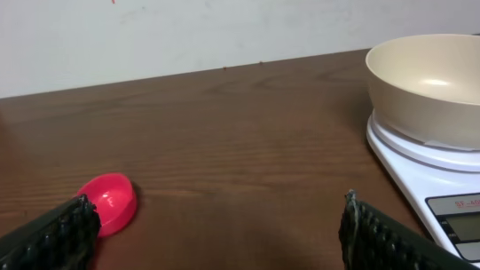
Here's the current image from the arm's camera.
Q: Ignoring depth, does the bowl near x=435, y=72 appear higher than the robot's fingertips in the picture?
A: Yes.
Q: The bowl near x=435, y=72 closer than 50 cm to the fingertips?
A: Yes.
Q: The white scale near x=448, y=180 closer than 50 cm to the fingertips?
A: Yes.
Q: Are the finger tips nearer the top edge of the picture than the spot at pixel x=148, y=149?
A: No.
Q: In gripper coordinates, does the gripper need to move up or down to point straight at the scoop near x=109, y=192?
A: Down.
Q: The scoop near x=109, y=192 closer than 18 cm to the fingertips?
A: No.
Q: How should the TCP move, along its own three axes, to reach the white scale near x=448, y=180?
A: 20.9 cm to the right, 9.8 cm down and 13.9 cm forward.
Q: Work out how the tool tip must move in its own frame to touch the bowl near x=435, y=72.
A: 26.3 cm to the right, 3.6 cm down and 26.8 cm forward.
